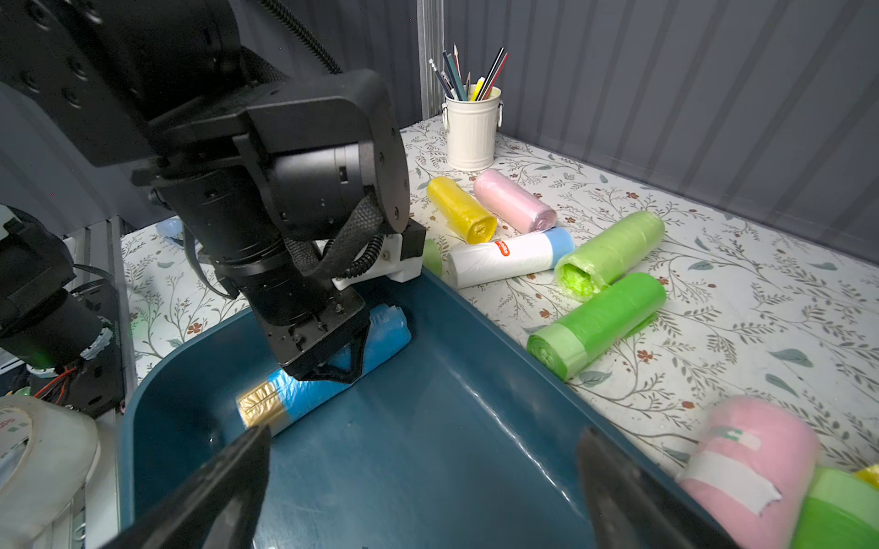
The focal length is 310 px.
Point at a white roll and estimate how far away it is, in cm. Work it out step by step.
Pixel: (499, 260)
Edges: (449, 269), (573, 242)
Size in the image = √((573 - 449)² + (269 - 242)²) = 127 px
Physical size ≈ 15.0 cm
Depth = focal length · physical size / size in the image = 310 · 15.0 / 127 = 36.6 cm
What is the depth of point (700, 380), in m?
0.281
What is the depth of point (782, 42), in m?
0.361
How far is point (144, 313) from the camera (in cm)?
38.3
